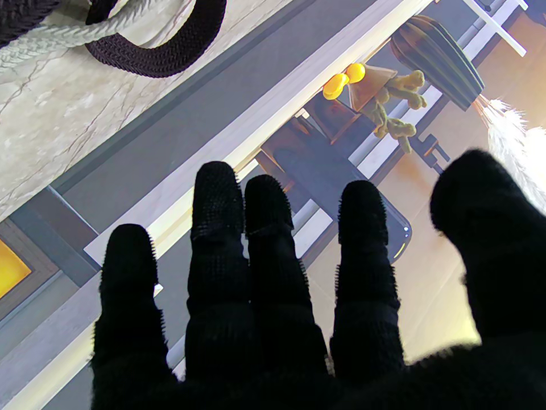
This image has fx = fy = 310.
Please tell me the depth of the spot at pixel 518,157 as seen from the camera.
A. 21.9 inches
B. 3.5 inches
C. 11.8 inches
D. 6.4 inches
A.
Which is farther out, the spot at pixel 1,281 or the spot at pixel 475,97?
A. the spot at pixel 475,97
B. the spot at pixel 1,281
A.
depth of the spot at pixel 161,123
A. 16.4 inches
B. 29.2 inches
A.
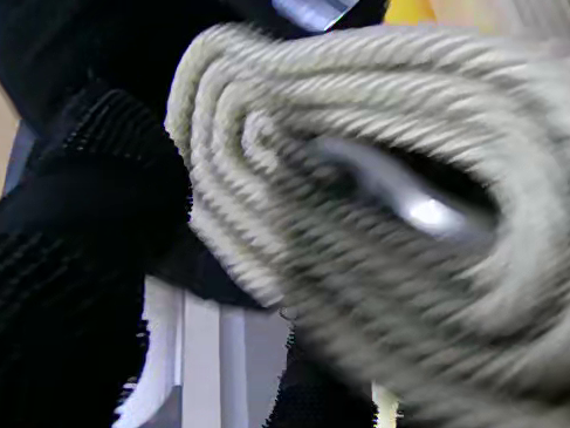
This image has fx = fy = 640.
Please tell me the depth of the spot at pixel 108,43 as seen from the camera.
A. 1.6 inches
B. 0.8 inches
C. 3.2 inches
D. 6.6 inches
D.
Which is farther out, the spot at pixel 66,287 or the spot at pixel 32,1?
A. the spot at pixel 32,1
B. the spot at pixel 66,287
A.
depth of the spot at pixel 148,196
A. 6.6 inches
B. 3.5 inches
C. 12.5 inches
B.
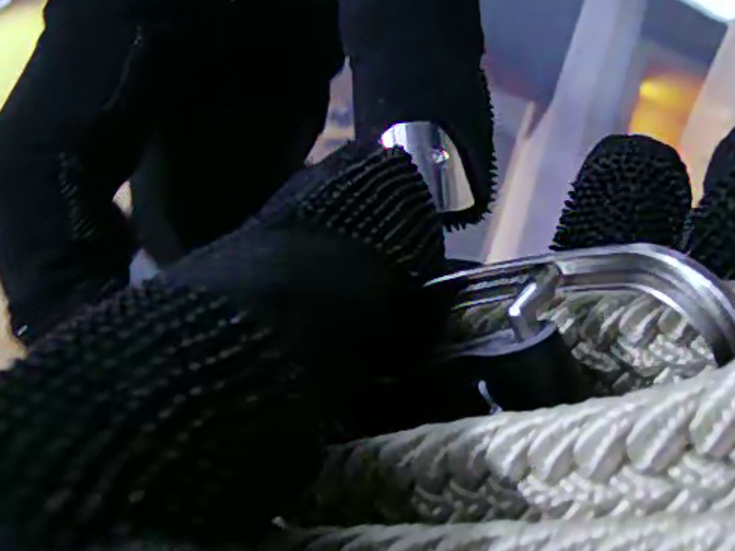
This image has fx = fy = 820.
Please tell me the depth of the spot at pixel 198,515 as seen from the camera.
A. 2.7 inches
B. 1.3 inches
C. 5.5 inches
A.
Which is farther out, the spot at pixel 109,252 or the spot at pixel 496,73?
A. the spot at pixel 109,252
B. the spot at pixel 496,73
B.
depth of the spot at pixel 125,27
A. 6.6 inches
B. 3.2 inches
A.
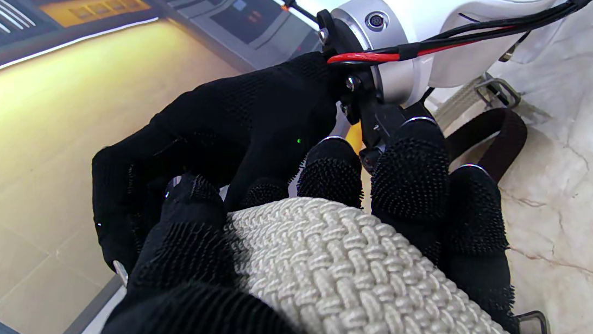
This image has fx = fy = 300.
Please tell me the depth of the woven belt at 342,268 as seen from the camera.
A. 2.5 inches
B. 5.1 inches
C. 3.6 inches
A.
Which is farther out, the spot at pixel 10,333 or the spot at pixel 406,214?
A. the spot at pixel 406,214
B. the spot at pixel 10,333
B.
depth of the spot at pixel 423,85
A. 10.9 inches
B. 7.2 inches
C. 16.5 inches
B.
